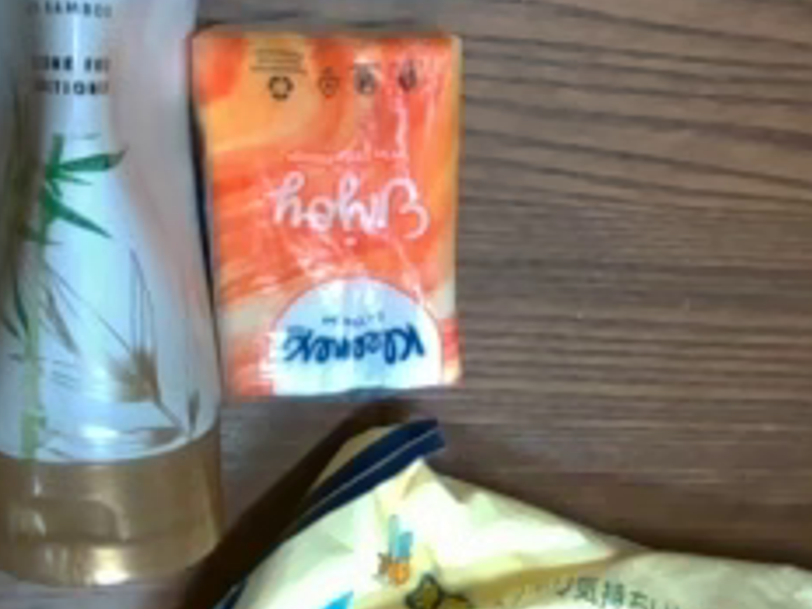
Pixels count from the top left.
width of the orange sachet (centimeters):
4.7
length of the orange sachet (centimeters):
7.3
